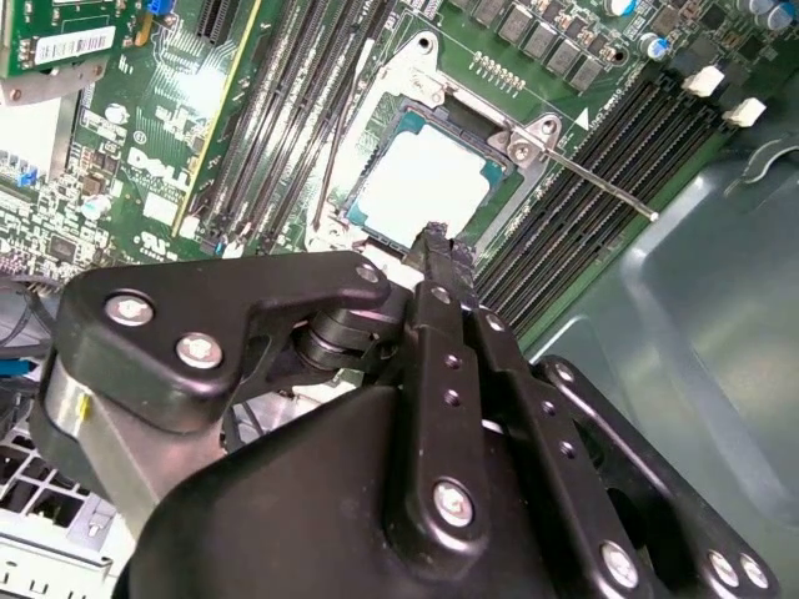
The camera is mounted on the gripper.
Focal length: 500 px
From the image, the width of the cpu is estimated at 4 centimetres.
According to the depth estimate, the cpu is 20 centimetres from the camera.
